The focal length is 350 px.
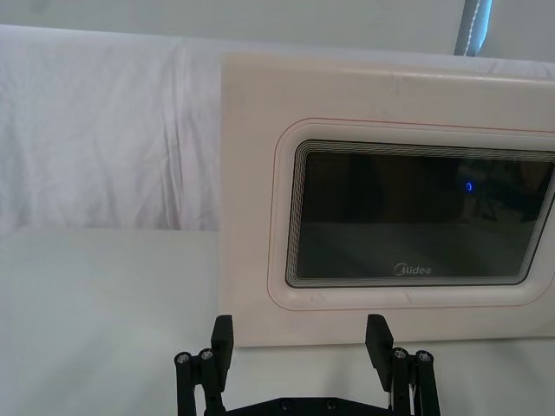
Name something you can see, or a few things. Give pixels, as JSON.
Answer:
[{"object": "dark window", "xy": [416, 212]}]

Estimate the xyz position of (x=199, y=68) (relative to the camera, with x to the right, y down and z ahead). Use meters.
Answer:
(-0.131, -0.230, 0.560)

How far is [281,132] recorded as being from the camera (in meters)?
0.236

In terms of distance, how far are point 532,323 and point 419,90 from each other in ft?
0.883

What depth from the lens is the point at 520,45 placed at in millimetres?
818

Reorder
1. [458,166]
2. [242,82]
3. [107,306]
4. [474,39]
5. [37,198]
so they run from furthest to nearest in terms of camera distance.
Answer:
[474,39]
[37,198]
[107,306]
[458,166]
[242,82]

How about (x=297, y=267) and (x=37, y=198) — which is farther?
(x=37, y=198)

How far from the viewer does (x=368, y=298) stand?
0.305 metres

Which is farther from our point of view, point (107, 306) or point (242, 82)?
point (107, 306)

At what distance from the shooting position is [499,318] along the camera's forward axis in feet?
1.082

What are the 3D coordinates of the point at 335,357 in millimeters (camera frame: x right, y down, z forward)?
(52, 140, 321)

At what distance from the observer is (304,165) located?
9.88 inches

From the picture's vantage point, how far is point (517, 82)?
0.811 ft

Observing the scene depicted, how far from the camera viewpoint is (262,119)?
231 millimetres

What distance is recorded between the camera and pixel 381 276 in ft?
0.998

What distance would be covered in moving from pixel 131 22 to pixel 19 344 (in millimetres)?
709

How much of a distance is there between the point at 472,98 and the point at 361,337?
0.222 m

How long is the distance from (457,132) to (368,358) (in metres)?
0.209
